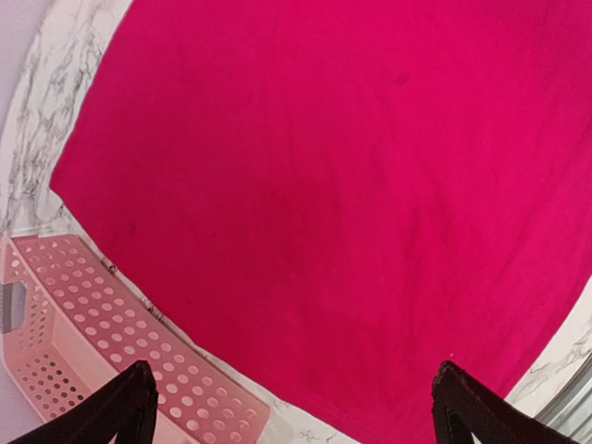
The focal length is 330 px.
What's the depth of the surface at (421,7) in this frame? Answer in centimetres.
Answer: 18.0 cm
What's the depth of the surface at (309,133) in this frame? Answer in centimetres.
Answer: 21.4 cm
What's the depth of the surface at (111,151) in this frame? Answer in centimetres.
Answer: 26.6 cm
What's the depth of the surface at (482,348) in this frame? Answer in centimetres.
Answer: 19.6 cm
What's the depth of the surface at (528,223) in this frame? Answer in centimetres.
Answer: 17.9 cm
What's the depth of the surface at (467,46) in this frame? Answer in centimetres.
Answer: 17.6 cm
